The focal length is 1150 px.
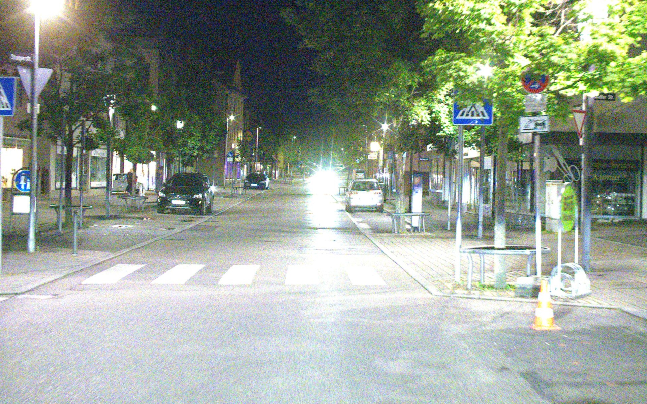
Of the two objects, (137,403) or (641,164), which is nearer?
(137,403)

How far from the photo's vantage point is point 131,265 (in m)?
20.9

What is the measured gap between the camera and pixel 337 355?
10.3 m

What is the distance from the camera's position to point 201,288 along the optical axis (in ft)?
55.3

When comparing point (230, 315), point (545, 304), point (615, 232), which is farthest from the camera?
point (615, 232)

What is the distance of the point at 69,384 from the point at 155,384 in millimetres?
676

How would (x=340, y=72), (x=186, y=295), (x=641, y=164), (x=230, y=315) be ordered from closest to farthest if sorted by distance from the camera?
(x=230, y=315) < (x=186, y=295) < (x=340, y=72) < (x=641, y=164)

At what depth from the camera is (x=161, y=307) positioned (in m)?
14.2

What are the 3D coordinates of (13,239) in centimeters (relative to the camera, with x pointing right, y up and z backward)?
(-752, -102, -2819)

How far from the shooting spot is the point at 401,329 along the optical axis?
12190 millimetres

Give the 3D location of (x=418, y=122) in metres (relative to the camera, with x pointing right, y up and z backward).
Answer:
(2.64, 2.04, -31.42)

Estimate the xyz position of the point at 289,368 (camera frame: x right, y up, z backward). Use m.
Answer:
(-0.27, -1.41, -9.60)

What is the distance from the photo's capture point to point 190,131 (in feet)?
198

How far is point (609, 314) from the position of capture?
541 inches

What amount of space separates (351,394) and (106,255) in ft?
50.7

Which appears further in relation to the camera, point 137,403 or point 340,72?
point 340,72

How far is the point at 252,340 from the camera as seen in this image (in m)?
11.4

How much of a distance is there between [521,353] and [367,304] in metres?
4.38

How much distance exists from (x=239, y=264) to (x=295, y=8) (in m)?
13.6

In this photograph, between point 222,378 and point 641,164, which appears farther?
point 641,164

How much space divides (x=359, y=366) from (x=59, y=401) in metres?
2.68

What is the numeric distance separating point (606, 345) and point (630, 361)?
3.41ft

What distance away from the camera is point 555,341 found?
1127 centimetres
